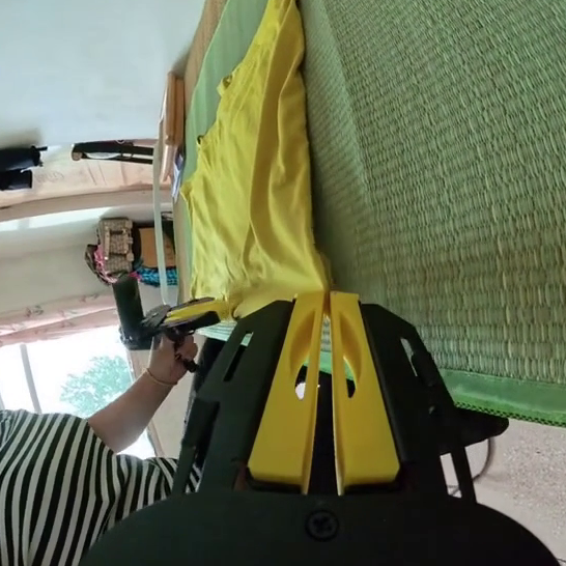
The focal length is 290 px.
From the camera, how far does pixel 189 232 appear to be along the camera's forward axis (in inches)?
35.25

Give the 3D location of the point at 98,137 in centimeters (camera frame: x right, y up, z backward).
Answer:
(-94.5, 72.9, -123.7)

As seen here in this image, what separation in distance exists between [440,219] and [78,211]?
2576 mm

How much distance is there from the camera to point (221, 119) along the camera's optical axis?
47.5 cm

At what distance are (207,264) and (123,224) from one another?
84.35 inches

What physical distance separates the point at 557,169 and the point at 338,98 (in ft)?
0.541

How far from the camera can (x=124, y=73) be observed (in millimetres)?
886

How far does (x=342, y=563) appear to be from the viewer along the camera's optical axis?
1.36 inches

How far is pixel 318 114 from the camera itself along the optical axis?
0.223 metres

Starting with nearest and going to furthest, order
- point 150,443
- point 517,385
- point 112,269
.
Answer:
point 517,385, point 112,269, point 150,443

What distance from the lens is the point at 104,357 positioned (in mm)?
2878

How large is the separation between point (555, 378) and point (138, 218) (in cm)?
283.6

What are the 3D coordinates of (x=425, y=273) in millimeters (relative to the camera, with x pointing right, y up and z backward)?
(74, 6, -141)

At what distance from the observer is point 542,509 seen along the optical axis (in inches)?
15.21

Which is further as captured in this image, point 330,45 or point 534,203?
point 330,45

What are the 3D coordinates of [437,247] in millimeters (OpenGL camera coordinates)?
(77, 19, -133)

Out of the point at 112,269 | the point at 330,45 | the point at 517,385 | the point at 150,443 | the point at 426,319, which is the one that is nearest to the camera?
the point at 517,385

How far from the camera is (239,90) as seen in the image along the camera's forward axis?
0.380 metres

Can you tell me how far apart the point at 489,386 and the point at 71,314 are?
11.104 feet

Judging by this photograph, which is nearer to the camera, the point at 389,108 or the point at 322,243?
the point at 389,108

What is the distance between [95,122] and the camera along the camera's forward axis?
1120 mm

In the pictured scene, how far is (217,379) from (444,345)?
0.367 feet

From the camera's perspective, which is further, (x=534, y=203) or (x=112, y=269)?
(x=112, y=269)
